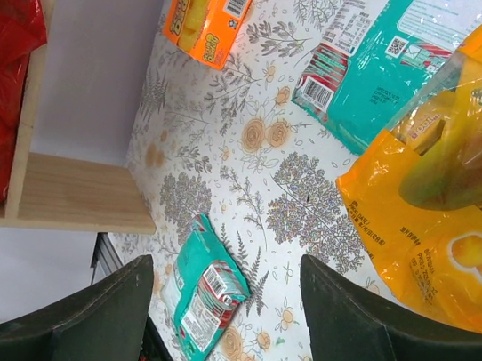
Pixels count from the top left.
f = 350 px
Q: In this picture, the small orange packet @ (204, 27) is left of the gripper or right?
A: Left
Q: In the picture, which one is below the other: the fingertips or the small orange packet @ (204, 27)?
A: The fingertips
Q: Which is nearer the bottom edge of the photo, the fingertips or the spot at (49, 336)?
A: The spot at (49, 336)
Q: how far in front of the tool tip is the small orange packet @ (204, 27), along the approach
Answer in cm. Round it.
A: About 36 cm
